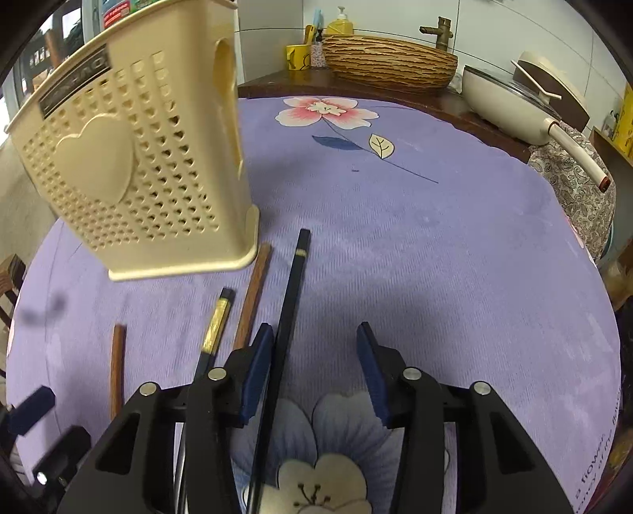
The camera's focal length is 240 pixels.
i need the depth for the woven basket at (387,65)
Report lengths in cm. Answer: 38.9 cm
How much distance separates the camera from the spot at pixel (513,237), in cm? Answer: 16.4 cm
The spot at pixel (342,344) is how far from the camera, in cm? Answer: 12.4 cm
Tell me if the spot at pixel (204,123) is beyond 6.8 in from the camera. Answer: nope
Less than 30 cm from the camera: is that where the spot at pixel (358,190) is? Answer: yep
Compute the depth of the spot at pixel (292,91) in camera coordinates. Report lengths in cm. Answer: 49.0 cm
